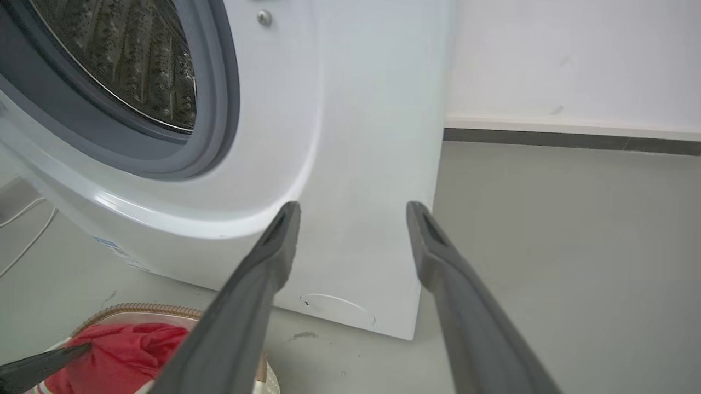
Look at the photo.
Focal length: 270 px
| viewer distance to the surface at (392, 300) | 0.323 m |
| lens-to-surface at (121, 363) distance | 0.337 m |
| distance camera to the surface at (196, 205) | 0.330 m |
